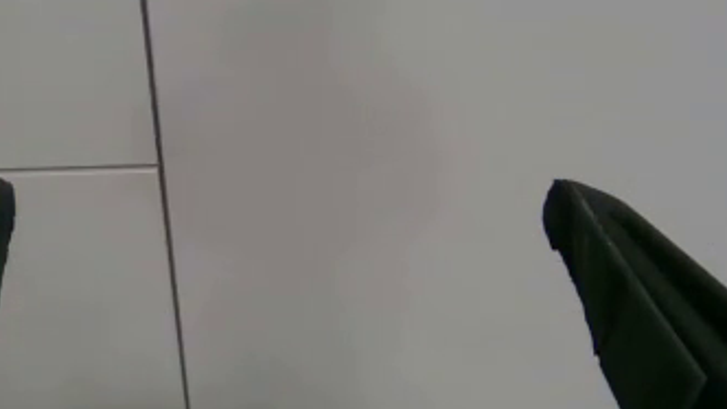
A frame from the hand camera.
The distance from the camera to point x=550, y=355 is 45.8 cm.
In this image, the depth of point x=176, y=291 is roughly 37.5 cm.
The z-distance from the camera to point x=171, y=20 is 27.3 cm.
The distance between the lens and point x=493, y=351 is 44.6 cm.
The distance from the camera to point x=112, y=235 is 33.6 cm.
